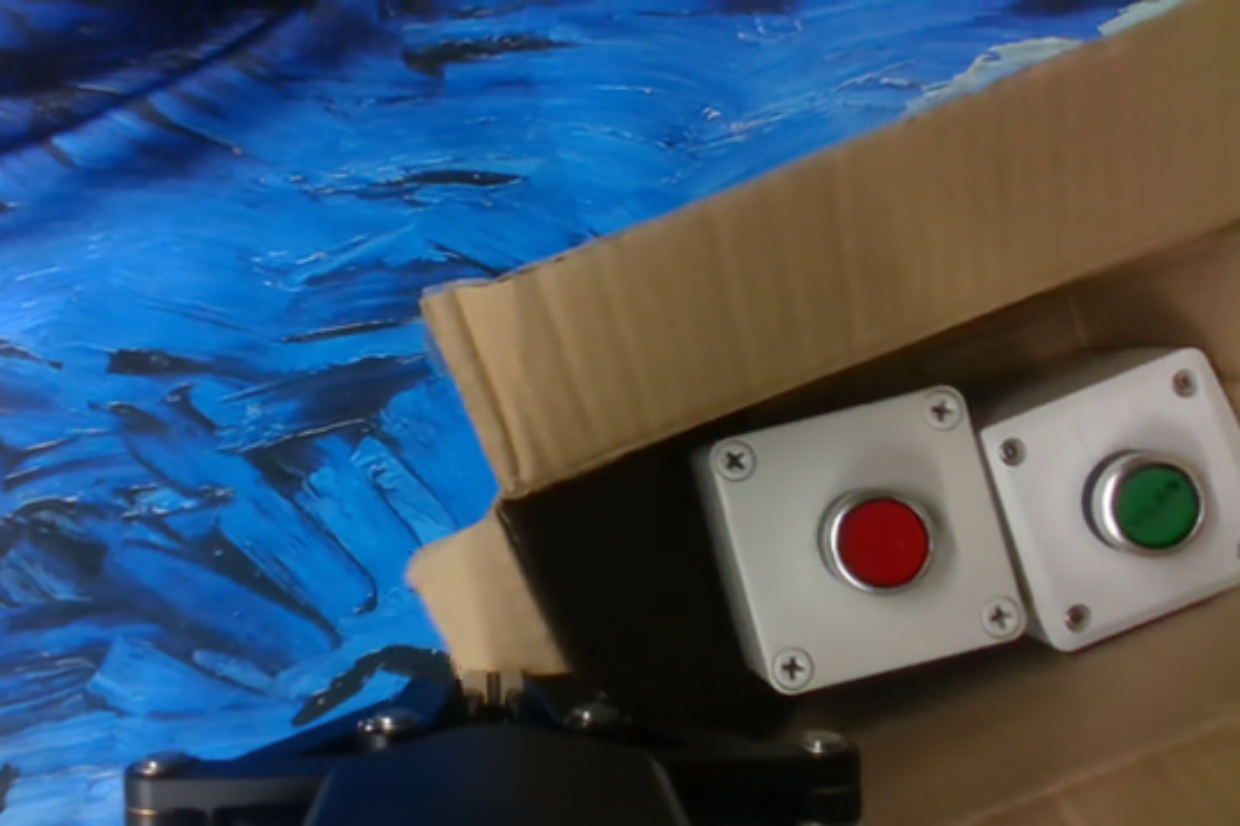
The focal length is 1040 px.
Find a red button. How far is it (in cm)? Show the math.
Pixel: (880, 544)
Endpoints: (834, 543), (928, 543)
Size in the image = 928 - 834 = 94 px
Physical size: about 2.4 cm
Depth = focal length * physical size / size in the image = 1040 * 2.4 / 94 = 26.6 cm
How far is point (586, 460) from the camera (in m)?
0.242
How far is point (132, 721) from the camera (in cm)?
39.0
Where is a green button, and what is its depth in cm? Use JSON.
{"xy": [1156, 505], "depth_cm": 28.9}
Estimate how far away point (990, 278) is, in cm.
23.7
